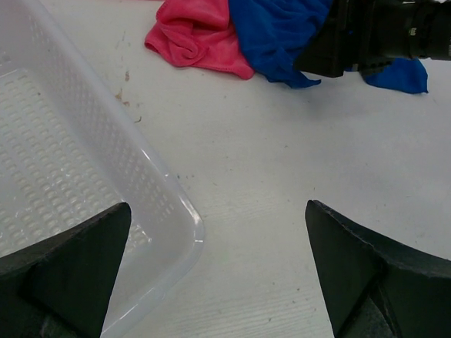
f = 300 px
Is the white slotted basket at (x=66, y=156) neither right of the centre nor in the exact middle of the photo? Yes.
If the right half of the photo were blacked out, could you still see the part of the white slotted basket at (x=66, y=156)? Yes.
